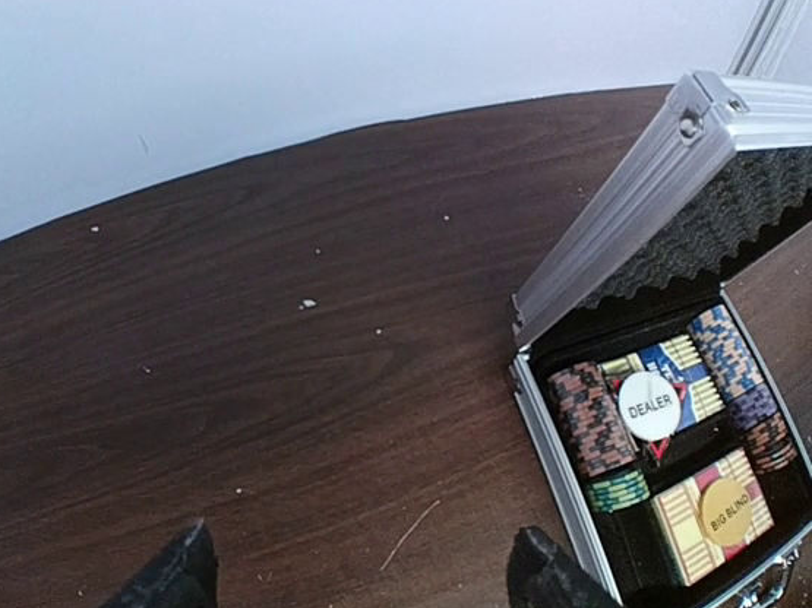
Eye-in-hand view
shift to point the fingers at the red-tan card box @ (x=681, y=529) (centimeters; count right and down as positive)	(20.2, 14.4)
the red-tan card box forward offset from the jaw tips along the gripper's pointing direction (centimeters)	10.0
